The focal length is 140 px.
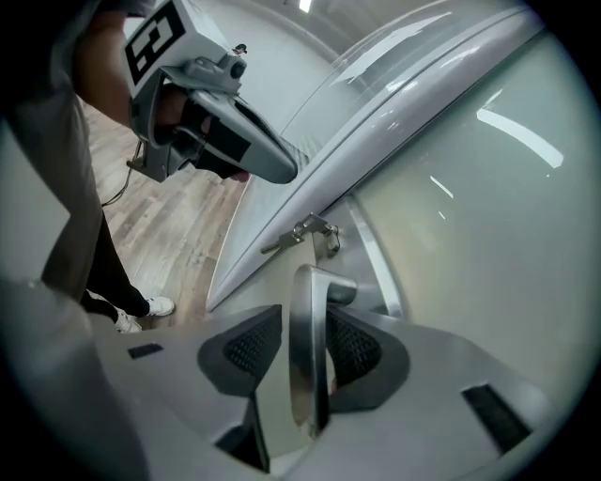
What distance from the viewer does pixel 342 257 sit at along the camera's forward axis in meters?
0.164

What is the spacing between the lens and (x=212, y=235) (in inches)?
46.57

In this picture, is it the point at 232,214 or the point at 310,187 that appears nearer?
the point at 310,187

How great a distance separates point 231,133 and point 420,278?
0.670 feet

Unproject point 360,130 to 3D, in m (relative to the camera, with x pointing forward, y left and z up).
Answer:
(0.150, -0.079, 0.142)

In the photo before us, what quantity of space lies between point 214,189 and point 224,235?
1.977 feet

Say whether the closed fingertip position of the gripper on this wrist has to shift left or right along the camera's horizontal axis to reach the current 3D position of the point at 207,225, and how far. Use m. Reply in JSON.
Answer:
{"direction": "left", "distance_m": 0.860}

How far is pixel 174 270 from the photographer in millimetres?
883

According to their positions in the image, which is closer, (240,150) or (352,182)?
(240,150)

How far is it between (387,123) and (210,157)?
20.6 cm

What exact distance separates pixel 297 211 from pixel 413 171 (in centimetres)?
17.1

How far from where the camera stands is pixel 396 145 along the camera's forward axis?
137 millimetres

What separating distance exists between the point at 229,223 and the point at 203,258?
17.89 inches

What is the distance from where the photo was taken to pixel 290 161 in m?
0.126

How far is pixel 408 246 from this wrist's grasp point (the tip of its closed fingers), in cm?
11.5

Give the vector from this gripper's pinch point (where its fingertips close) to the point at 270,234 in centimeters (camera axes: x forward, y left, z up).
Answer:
(17.3, 5.1, 6.0)

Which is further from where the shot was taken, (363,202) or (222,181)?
(222,181)

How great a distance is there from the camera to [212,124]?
3.78 inches

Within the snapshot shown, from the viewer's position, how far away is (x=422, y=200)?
0.360ft

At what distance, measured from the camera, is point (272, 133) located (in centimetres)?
11.3

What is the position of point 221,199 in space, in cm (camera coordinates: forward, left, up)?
(141.4, 86.9, 42.2)

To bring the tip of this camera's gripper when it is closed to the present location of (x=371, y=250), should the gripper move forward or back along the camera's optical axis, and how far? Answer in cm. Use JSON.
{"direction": "forward", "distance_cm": 3.2}

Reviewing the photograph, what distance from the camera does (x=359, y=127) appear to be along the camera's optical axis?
153 millimetres

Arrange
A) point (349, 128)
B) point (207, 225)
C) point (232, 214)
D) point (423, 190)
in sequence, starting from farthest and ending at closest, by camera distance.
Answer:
point (232, 214)
point (207, 225)
point (349, 128)
point (423, 190)

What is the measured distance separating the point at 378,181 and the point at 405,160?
0.043 m

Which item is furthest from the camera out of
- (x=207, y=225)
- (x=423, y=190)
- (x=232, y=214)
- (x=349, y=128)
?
(x=232, y=214)

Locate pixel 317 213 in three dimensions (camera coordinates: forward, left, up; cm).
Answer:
(22.4, -2.9, 3.9)
